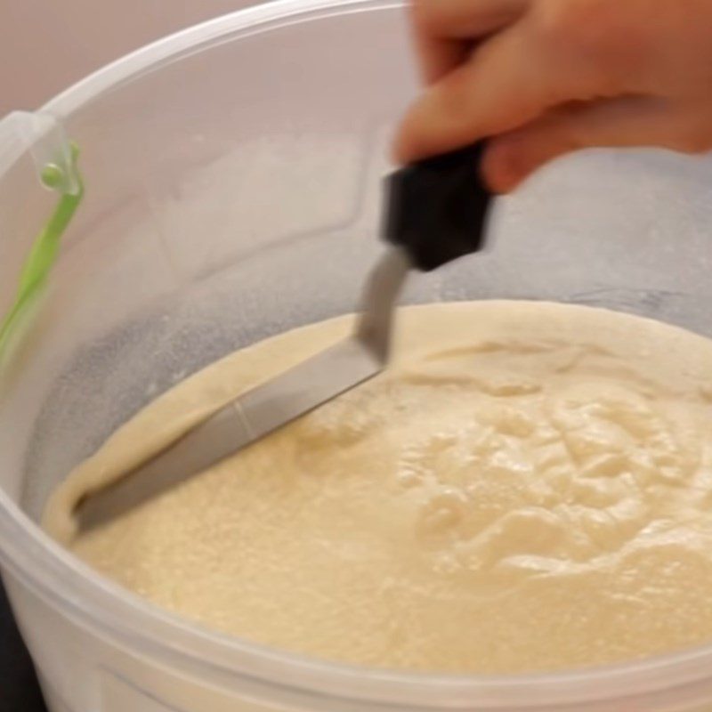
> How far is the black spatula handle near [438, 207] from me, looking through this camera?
About 63.2 cm from the camera.
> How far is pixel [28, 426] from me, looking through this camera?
About 73.0 cm from the camera.
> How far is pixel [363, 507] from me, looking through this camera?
About 71.9 cm from the camera.
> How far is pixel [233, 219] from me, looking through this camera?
About 82.7 cm from the camera.
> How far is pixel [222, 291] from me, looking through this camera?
About 83.6 cm from the camera.
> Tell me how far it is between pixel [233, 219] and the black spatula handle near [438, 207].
Looks like 21.2 cm.
